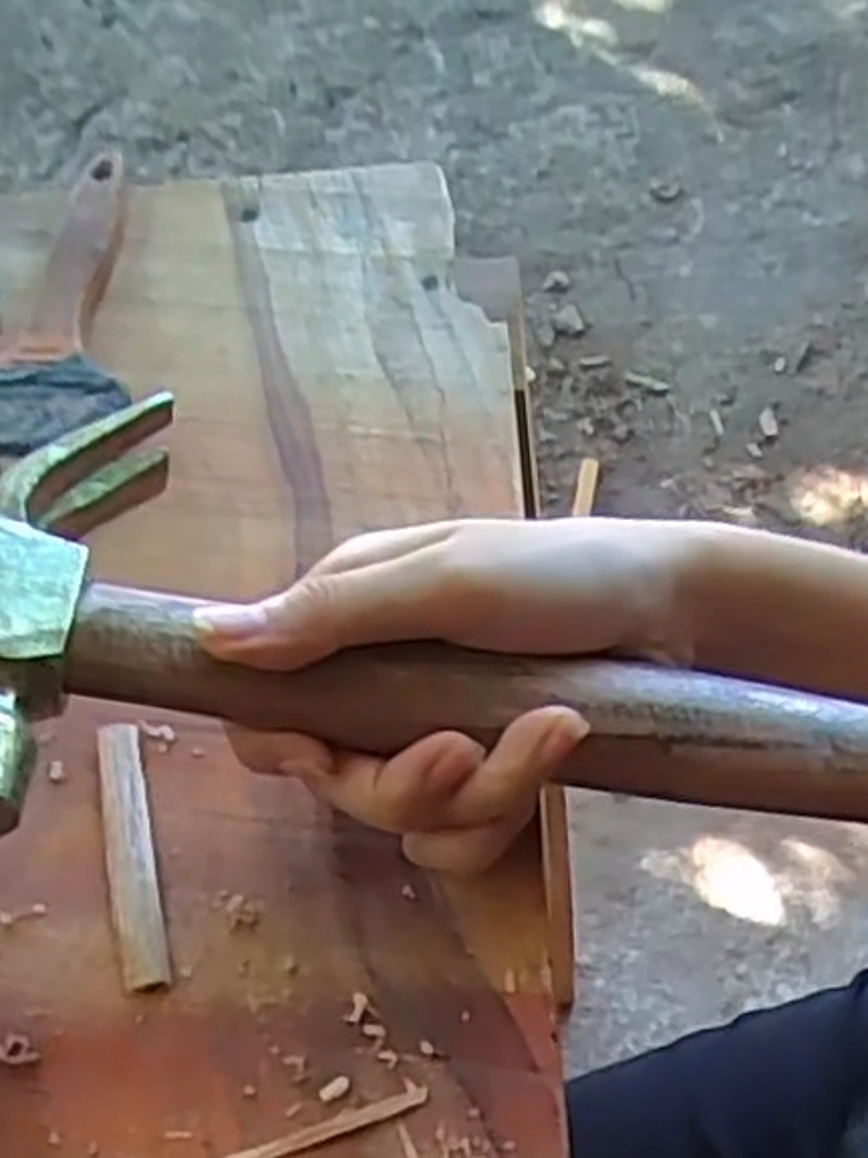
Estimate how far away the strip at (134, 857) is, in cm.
34.8
